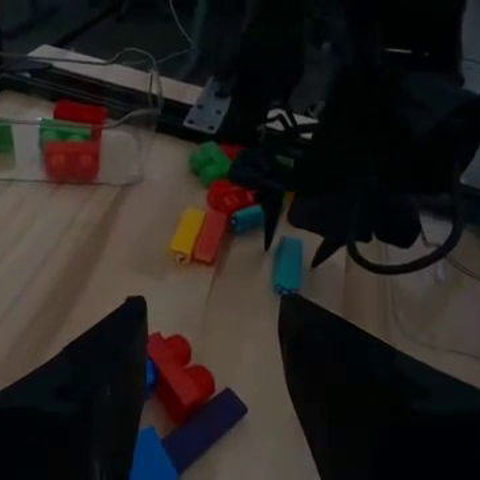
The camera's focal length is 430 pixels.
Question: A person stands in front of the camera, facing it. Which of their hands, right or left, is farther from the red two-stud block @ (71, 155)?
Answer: Left.

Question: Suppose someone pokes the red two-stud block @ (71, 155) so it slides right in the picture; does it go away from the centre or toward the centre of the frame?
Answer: Toward the centre.

